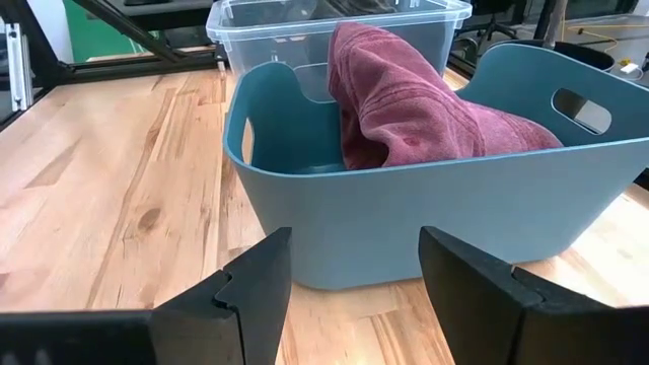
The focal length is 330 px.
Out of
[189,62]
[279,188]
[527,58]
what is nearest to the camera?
[279,188]

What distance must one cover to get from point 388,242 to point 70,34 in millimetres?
4039

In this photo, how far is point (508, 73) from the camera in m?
0.315

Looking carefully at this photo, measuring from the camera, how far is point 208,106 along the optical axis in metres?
0.515

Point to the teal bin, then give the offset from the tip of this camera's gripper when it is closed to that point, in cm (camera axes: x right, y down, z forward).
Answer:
[406, 223], offset (3.2, 0.4, 7.8)

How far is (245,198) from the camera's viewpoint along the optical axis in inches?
13.05

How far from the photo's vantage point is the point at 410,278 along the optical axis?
24.7 centimetres

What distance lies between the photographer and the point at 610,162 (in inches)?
7.06

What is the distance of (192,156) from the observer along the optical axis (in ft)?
1.307

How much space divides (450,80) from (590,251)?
381mm

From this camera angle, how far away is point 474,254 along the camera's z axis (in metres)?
0.083

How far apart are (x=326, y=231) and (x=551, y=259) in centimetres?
19.5

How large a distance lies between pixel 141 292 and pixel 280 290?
21.5cm

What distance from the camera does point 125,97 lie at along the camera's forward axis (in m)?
0.563

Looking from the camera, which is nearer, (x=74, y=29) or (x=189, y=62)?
(x=189, y=62)

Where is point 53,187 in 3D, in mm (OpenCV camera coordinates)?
(-308, 3, 361)

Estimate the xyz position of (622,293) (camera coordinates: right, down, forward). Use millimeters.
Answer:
(209, 78, 234)

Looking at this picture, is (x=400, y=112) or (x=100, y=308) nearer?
(x=400, y=112)
